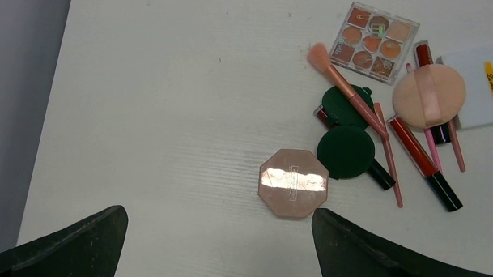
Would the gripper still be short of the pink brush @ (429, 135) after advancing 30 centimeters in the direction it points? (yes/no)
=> no
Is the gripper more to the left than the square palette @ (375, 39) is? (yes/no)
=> yes
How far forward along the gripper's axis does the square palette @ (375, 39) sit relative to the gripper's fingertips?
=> about 23.0 centimeters
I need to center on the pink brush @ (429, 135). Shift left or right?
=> right
